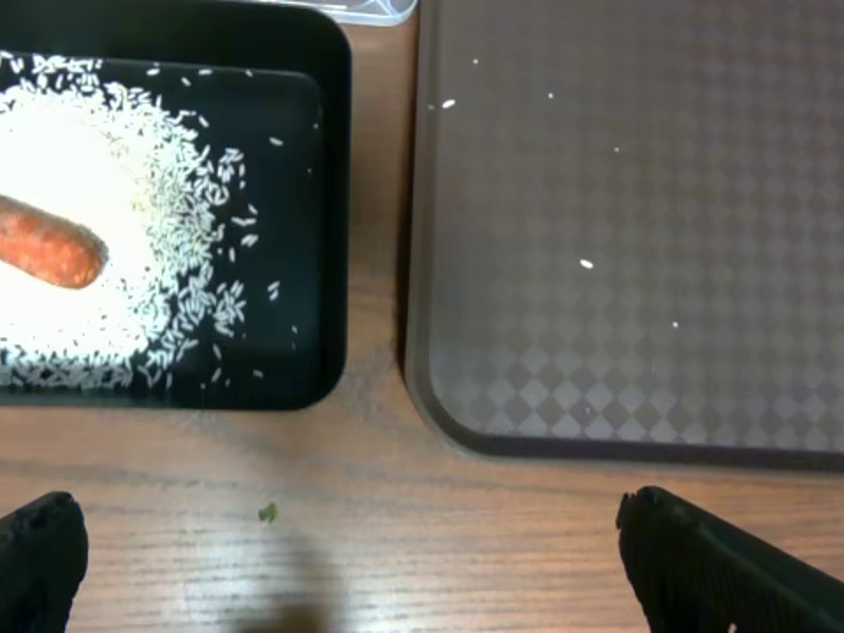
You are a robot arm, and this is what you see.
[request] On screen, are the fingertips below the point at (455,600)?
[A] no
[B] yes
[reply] A
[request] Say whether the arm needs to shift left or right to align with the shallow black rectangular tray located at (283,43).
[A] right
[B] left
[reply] B
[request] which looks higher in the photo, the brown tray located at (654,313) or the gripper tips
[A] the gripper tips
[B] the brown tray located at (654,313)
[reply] B
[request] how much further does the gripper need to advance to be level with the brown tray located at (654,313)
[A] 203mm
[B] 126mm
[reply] A
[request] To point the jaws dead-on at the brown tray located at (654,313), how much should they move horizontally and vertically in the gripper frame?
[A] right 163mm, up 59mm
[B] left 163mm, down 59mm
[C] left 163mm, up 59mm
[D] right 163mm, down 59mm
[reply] D
